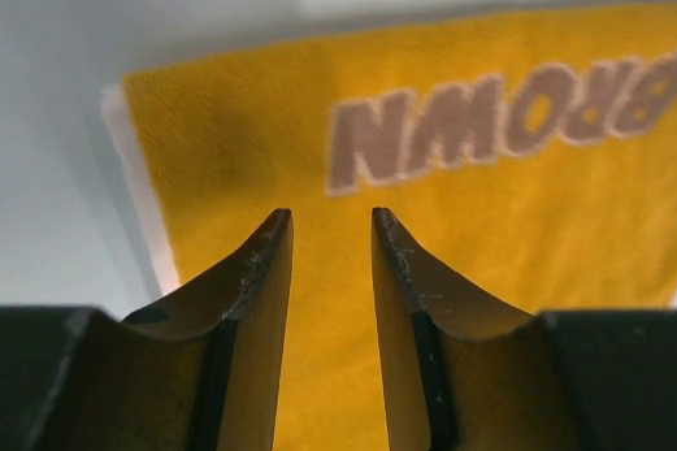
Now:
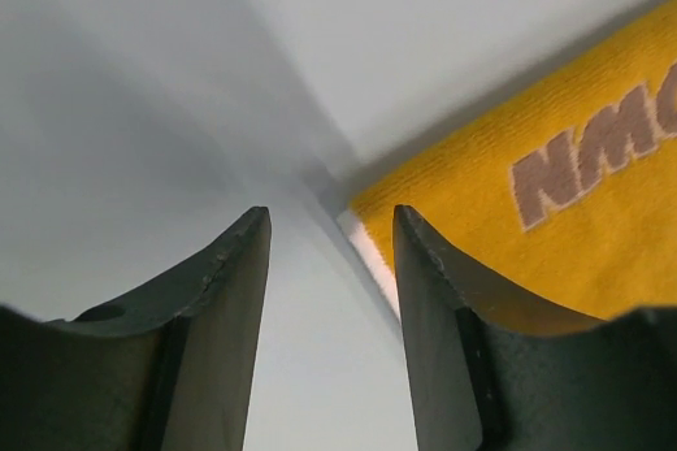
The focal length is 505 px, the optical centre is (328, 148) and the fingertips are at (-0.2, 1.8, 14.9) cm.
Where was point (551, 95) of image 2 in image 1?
[401, 41]
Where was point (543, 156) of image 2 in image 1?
[374, 114]
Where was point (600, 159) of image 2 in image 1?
[433, 146]
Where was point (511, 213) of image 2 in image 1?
[319, 167]
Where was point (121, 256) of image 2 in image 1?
out of view
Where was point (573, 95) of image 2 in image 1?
[425, 52]
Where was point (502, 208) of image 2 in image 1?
[310, 157]
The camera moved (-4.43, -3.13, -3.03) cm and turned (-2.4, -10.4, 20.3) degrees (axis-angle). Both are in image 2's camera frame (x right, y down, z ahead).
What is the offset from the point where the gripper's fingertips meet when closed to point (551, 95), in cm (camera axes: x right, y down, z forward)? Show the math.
Match in image 1: (401, 41)
Lens distortion: small
Without the rotation = (401, 41) rotated by (2.4, 10.4, -20.3) degrees = (449, -22)
Parallax in y = -22 - 95 = -117 px
Pixels from centre = -22 - 148 = -170 px
Depth = (focal length · move down - pixels from centre · move ahead) / parallax = (505 · (-3.13) - (-170) · (-3.03)) / (-117) = (-1580.65 - 515.1) / (-117) = -2095.75 / (-117) = 17.9 cm
Right of the camera = (x - centre x) · depth / focal length = (551 - 328) · 17.9 / 505 = 7.9 cm
Down from the camera = (y - centre y) · depth / focal length = (95 - 148) · 17.9 / 505 = -1.9 cm
Offset = (right, down, depth) - fingertips = (7.9, -1.9, 17.9) - (-0.2, 1.8, 14.9) = (8.1, -3.7, 3.0) cm
Between the fingers? no
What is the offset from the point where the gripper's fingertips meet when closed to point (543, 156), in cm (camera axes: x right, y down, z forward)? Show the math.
Match in image 1: (374, 114)
Lens distortion: small
Without the rotation = (374, 114) rotated by (2.4, 10.4, -20.3) degrees = (448, 61)
Parallax in x = 448 - 543 = -95 px
Pixels from centre = 448 - 328 = 120 px
Depth = (focal length · move right - pixels from centre · move ahead) / parallax = (505 · (-4.43) - 120 · (-3.03)) / (-95) = (-2237.15 - (-363.6)) / (-95) = -1873.55 / (-95) = 19.7 cm
Right of the camera = (x - centre x) · depth / focal length = (543 - 328) · 19.7 / 505 = 8.4 cm
Down from the camera = (y - centre y) · depth / focal length = (156 - 148) · 19.7 / 505 = 0.3 cm
Offset = (right, down, depth) - fingertips = (8.4, 0.3, 19.7) - (-0.2, 1.8, 14.9) = (8.6, -1.5, 4.8) cm
Between the fingers? no
